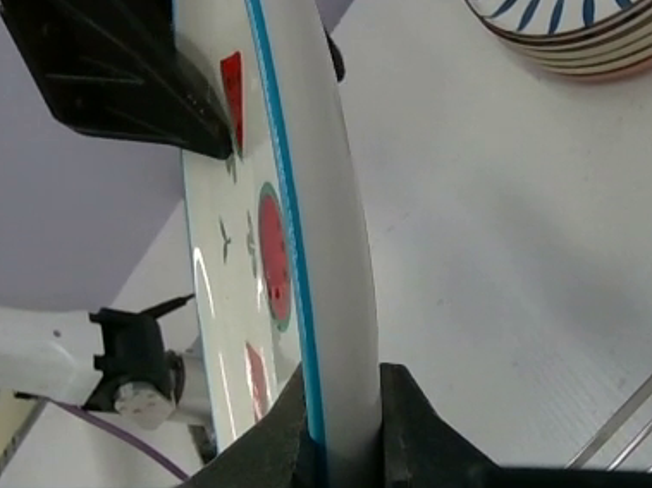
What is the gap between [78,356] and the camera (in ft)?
1.761

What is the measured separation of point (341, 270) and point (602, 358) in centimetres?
36.4

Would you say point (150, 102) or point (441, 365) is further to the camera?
point (441, 365)

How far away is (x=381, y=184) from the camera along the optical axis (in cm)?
61.5

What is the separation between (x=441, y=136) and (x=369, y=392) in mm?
495

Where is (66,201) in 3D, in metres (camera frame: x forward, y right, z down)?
(0.818, -0.308, -0.050)

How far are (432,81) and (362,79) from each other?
0.325 ft

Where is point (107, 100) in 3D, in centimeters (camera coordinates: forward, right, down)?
(26.5, -8.4, -5.5)

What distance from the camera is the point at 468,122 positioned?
22.01 inches

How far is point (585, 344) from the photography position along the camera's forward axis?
0.427 metres

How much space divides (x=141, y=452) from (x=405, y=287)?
16.12 inches

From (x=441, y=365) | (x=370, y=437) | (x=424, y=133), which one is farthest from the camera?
(x=424, y=133)

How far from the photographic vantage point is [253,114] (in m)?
0.215

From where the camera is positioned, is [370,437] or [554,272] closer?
[370,437]

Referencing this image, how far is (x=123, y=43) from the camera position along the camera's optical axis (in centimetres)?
23.2

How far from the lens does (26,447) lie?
1.022 meters

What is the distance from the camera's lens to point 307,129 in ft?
0.346

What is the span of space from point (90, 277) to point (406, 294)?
1.666 feet

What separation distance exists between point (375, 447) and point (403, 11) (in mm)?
622

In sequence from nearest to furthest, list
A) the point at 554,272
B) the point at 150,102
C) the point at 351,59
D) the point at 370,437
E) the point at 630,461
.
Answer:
1. the point at 370,437
2. the point at 150,102
3. the point at 630,461
4. the point at 554,272
5. the point at 351,59

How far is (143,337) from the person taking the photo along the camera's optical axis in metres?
0.587

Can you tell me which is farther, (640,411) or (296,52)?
(640,411)

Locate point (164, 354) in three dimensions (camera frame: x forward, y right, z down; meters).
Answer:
(0.595, -0.141, 0.097)
